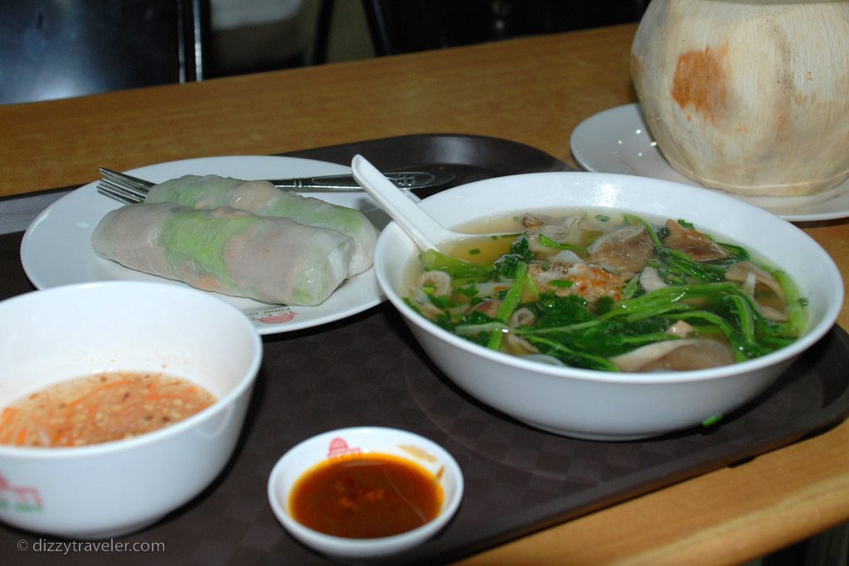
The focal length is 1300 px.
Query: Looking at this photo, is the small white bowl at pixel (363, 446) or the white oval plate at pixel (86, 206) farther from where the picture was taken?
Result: The white oval plate, by depth.
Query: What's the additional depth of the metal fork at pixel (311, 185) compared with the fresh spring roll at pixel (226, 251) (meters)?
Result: Around 0.095 metres deeper.
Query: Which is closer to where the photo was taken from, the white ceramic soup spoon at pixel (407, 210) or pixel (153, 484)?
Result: pixel (153, 484)
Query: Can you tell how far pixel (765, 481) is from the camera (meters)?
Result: About 0.528 metres.
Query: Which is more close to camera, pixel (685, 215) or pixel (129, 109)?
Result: It's pixel (685, 215).
